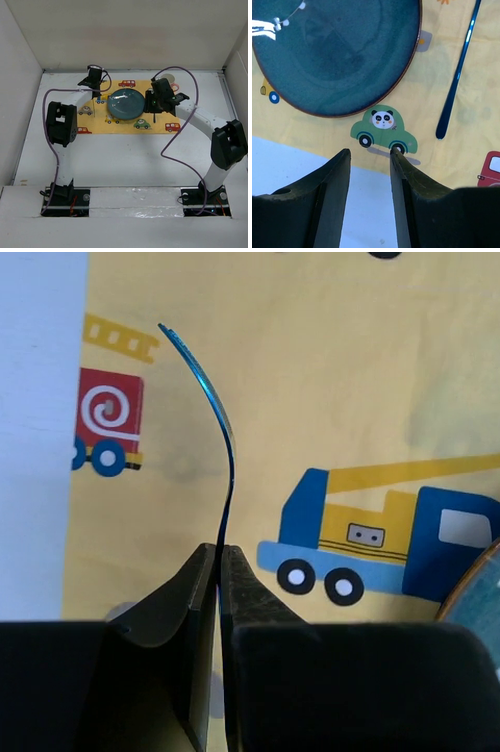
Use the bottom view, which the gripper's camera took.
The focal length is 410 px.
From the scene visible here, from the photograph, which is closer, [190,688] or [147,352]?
[190,688]

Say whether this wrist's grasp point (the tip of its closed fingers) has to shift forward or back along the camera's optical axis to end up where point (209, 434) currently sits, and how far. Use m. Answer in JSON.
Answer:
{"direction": "forward", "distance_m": 0.046}

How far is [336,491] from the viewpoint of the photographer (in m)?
0.191

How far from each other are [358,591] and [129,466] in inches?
4.96

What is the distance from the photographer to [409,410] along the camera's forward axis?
7.26 inches

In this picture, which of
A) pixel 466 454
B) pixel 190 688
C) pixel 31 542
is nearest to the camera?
pixel 190 688

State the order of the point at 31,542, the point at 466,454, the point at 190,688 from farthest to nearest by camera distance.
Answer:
the point at 31,542, the point at 466,454, the point at 190,688

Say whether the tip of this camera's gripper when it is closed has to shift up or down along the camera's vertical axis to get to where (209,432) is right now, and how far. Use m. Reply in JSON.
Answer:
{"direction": "up", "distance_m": 0.051}

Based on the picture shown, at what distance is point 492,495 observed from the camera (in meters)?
0.184

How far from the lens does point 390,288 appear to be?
0.181 meters

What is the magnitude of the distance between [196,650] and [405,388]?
15.3cm

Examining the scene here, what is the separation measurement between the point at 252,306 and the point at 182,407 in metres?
0.056

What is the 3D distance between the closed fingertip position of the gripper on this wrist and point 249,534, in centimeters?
5.0

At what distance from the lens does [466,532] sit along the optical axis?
186 millimetres

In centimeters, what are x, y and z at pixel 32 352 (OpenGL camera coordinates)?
(-10.9, 7.5, -20.1)

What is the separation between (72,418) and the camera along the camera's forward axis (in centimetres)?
20.1

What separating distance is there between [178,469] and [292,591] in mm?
81

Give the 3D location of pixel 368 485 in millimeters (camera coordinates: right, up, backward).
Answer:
(55, 7, -189)

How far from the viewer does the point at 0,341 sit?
0.202m

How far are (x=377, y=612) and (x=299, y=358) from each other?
0.123 meters

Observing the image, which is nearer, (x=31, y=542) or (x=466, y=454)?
(x=466, y=454)

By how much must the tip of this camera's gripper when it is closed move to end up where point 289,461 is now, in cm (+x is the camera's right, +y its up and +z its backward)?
(3.0, 3.8, -4.3)

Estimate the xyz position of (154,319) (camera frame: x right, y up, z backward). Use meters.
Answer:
(-0.045, 0.087, -0.193)

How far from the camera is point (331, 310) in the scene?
0.604 feet

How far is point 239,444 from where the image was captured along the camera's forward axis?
0.635ft

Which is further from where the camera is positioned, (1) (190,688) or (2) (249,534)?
(2) (249,534)
